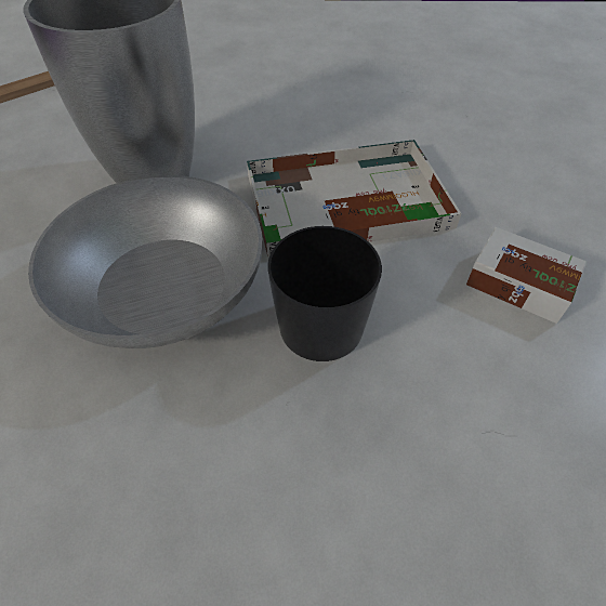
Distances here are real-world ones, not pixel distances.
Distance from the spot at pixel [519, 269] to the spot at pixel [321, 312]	5.1 inches
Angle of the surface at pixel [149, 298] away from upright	90 deg
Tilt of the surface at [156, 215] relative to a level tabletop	46 deg
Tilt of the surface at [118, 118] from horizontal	86 deg
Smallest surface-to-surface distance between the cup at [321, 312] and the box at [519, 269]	2.7 inches
